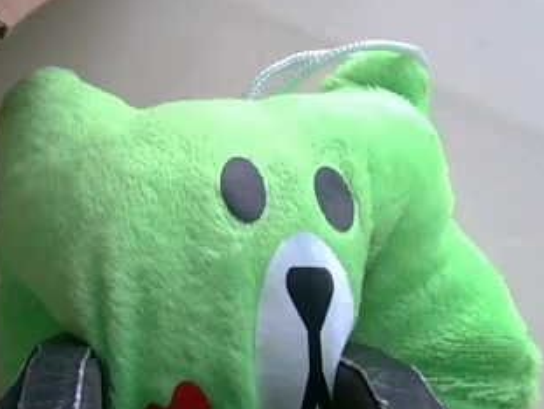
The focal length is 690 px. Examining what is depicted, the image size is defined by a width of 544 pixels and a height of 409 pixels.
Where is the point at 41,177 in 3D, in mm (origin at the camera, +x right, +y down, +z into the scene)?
(-30, -4, 88)

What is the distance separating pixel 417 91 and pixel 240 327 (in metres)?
0.060

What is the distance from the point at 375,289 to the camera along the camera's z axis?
0.336 ft

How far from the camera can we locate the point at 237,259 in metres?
0.081

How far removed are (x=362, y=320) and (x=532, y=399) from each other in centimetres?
2.8

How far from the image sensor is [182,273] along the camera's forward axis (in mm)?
80

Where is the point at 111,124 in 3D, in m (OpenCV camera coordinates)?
(-0.022, -0.011, 0.092)

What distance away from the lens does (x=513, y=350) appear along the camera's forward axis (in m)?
0.105

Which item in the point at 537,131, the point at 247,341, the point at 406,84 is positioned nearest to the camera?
the point at 247,341

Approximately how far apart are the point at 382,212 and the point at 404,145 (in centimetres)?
1.2

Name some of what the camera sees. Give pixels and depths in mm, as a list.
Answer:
- round toy [235, 380]: 77 mm

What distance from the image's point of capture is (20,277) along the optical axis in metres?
0.088

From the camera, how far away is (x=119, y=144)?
8.8 cm

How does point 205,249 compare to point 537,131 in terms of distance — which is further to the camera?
point 537,131

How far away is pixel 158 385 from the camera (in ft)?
0.251

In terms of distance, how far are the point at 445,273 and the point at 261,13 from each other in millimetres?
92

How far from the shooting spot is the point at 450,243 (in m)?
0.110

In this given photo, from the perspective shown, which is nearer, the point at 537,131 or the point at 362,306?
the point at 362,306
